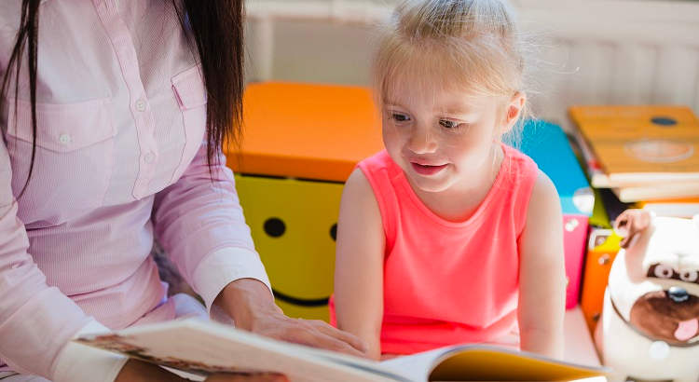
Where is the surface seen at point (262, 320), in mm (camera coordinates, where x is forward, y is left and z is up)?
(778, 94, -141)

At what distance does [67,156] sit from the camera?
746mm

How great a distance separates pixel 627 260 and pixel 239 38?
2.35 ft

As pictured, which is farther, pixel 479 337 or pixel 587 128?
pixel 587 128

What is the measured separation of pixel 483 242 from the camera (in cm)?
99

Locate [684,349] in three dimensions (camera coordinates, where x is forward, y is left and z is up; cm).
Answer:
(112, -52, -25)

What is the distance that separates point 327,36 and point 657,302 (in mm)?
947

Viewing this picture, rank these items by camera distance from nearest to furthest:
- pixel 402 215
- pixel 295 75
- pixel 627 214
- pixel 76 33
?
pixel 76 33, pixel 402 215, pixel 627 214, pixel 295 75

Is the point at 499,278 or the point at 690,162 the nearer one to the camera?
the point at 499,278

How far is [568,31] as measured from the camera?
1.53 meters

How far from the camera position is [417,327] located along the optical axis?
103 centimetres

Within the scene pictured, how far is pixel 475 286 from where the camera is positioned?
1011 mm

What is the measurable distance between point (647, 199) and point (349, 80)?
760mm

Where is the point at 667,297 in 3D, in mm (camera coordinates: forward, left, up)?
(1097, -485, -163)

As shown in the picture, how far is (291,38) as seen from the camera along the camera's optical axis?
171cm

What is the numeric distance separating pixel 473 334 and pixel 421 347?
0.08 meters

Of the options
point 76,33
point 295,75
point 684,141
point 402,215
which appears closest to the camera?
point 76,33

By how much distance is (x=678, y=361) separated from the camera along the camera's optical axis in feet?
3.68

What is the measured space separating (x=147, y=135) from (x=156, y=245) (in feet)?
1.34

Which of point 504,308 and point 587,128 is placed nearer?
point 504,308

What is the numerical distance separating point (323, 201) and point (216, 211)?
353mm

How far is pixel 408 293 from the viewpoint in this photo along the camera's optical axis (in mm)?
1019

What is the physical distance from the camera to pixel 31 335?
70cm
